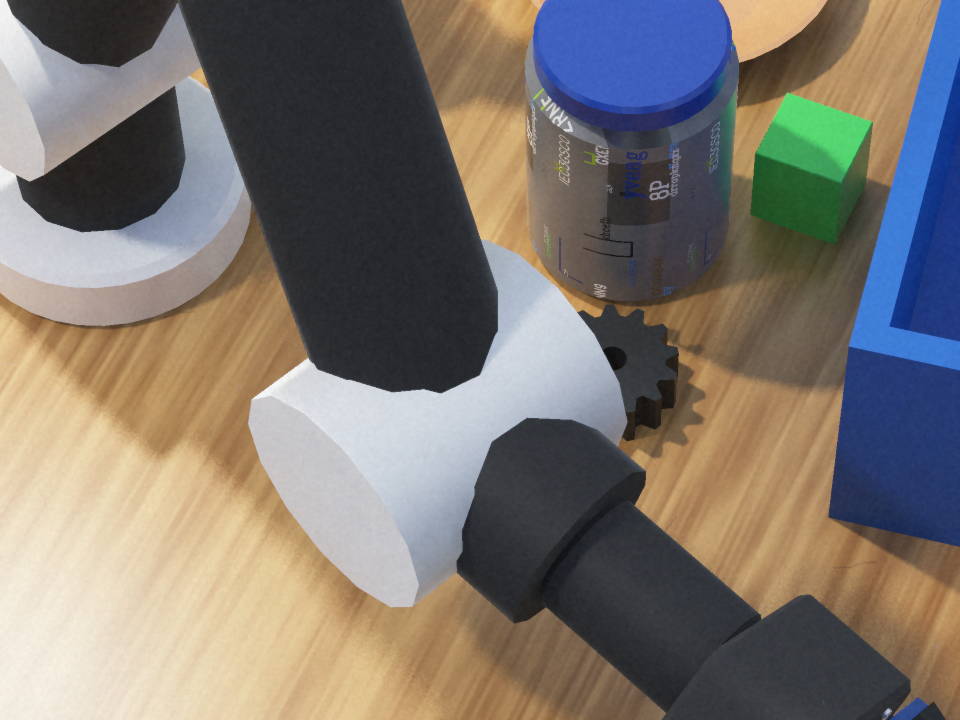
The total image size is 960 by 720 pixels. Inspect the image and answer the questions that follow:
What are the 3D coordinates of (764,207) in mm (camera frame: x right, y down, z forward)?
(121, -65, 1441)

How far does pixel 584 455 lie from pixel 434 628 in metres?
0.17

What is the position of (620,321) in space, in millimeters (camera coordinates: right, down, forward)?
(58, -16, 1394)

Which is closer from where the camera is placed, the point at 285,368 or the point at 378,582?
the point at 378,582

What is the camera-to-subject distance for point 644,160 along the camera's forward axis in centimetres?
134.1

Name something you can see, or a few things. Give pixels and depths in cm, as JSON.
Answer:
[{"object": "block", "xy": [811, 168], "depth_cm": 140.9}]

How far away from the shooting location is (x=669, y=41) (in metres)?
1.34

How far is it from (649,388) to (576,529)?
19.3cm

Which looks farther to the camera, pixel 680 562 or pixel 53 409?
pixel 53 409

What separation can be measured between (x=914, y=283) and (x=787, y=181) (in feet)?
0.25

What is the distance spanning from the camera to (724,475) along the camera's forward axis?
1.38m

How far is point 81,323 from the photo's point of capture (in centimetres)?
141.9

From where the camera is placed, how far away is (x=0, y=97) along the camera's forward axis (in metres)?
1.31

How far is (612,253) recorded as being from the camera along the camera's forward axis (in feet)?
4.57

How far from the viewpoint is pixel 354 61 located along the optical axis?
1.13 meters

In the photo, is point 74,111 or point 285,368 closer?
point 74,111

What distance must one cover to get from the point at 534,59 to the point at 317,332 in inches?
8.22

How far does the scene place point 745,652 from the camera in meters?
1.16
